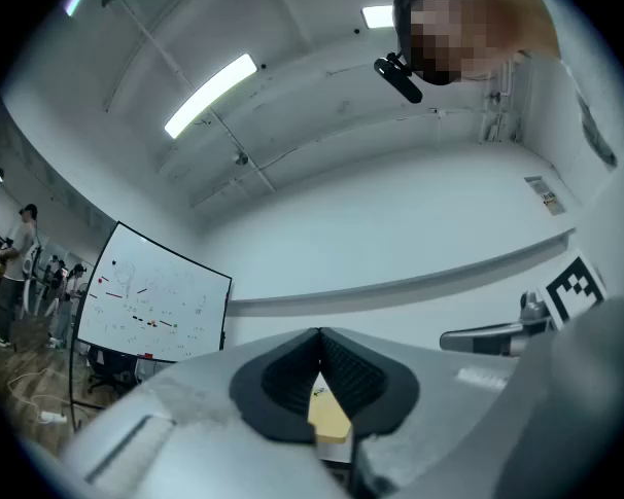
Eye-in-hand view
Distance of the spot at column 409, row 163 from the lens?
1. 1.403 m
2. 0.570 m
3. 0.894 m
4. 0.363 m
1
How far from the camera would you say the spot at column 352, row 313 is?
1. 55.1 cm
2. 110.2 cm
2
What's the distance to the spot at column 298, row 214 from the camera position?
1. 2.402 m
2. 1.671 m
2
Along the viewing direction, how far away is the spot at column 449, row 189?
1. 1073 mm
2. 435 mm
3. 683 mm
1
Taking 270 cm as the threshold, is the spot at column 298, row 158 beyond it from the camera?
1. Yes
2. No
2
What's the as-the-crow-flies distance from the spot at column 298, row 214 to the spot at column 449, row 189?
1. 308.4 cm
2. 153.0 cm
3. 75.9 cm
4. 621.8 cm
2
